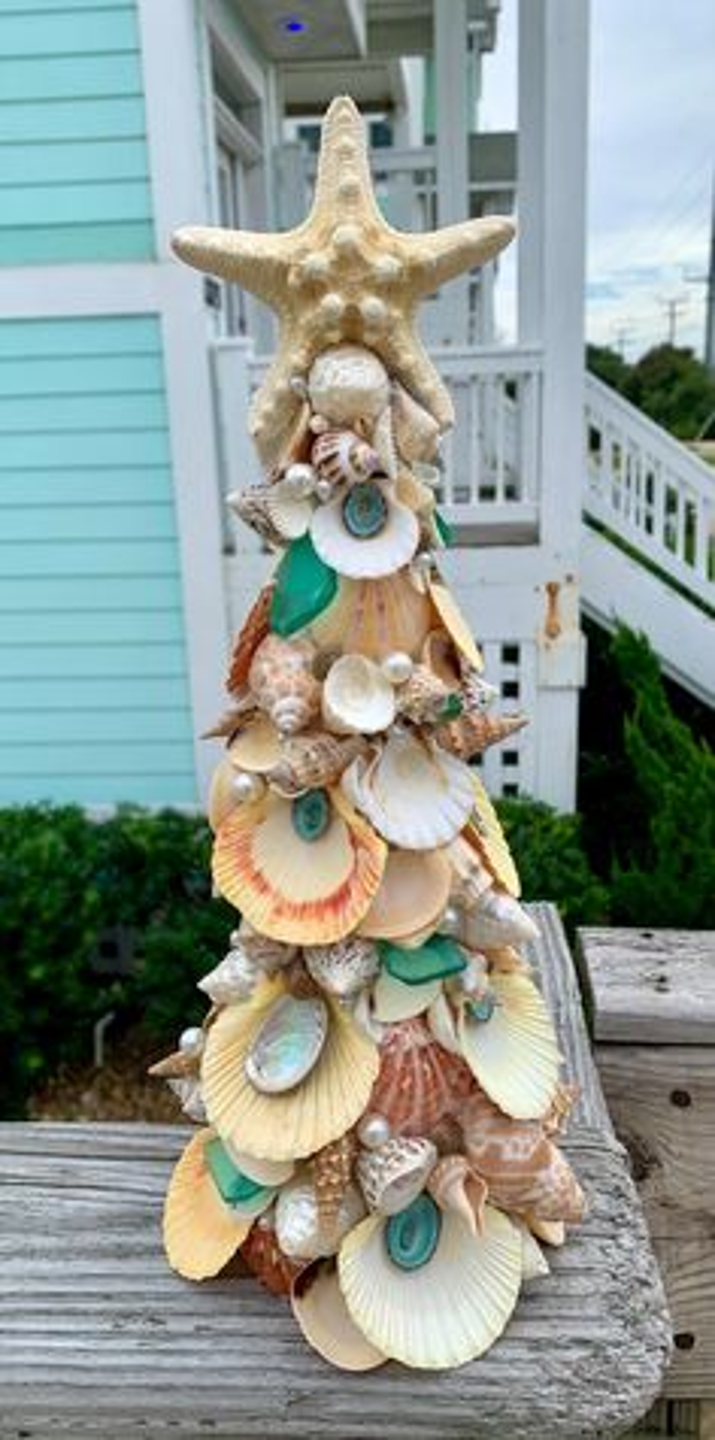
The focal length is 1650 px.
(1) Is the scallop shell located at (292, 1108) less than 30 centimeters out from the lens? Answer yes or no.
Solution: no
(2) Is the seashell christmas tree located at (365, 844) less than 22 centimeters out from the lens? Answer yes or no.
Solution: no
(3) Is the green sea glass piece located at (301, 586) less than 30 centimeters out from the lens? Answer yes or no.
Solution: no
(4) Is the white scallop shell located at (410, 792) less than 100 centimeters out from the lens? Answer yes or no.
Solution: yes
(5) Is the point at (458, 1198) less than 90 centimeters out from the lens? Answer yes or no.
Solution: yes
